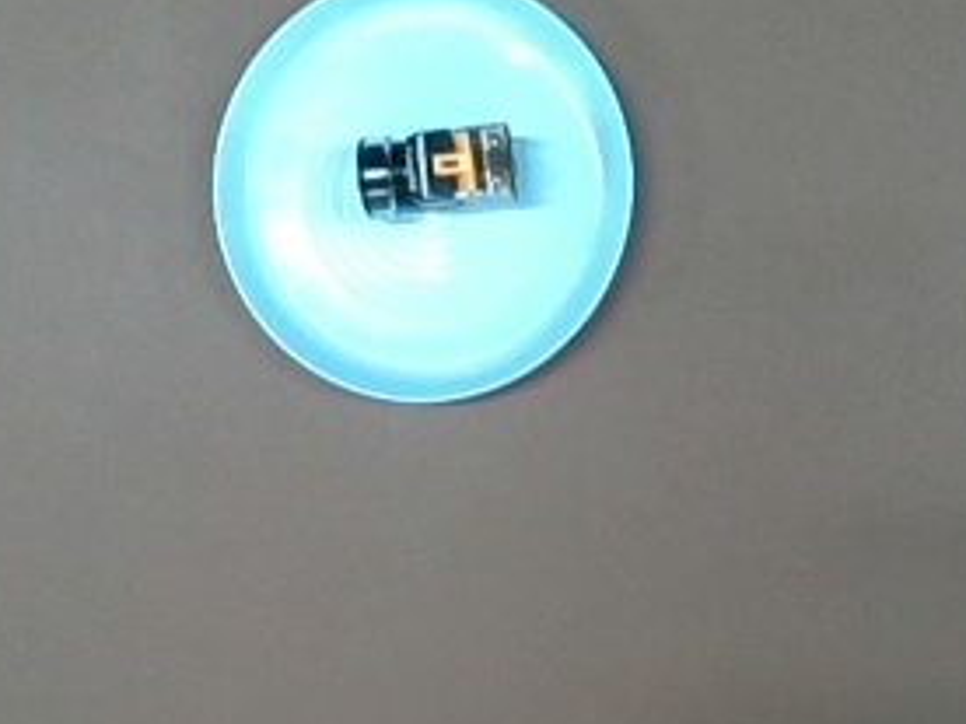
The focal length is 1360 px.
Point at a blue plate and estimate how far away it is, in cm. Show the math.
Location: (348, 299)
Opposite edges: (215, 187), (635, 187)
Apparent span = 635 - 215 = 420 px
Actual span ≈ 18.6 cm
Distance from the camera = focal length * actual span / apparent span = 1360 * 18.6 / 420 = 60.2 cm
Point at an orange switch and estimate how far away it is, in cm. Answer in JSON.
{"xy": [432, 173], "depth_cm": 57.4}
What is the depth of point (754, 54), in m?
0.59
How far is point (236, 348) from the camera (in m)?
0.63
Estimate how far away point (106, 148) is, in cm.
62.2
